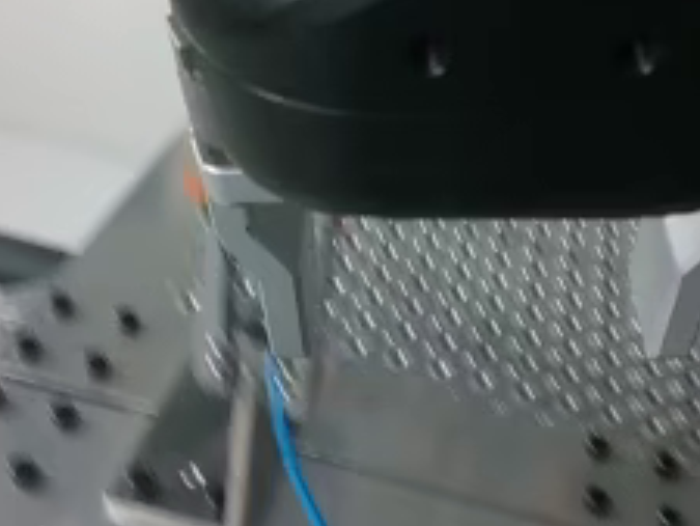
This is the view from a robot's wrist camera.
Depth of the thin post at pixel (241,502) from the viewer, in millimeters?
It's about 277 mm away.
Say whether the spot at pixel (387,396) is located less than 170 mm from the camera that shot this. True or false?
False
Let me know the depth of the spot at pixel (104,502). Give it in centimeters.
The spot at pixel (104,502) sits about 34.9 cm away.
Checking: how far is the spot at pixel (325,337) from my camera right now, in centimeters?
About 43.8 cm.
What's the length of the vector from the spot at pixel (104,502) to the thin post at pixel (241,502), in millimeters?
Roughly 93 mm in a straight line.
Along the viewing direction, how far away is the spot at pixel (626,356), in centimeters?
The spot at pixel (626,356) sits about 45.9 cm away.
